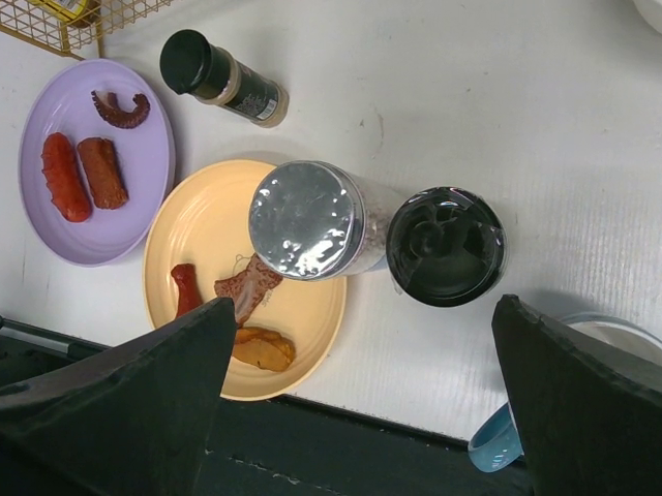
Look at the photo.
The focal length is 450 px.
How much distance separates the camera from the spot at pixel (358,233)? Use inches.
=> Close to 8.2 in.
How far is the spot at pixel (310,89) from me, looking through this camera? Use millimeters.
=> 378 mm, roughly.
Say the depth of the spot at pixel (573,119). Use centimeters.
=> Depth: 29.5 cm.
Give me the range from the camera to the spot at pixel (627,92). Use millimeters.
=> I'd say 281 mm.
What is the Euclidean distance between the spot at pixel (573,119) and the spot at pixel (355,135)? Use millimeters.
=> About 162 mm.
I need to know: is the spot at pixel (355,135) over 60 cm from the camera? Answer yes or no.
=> no
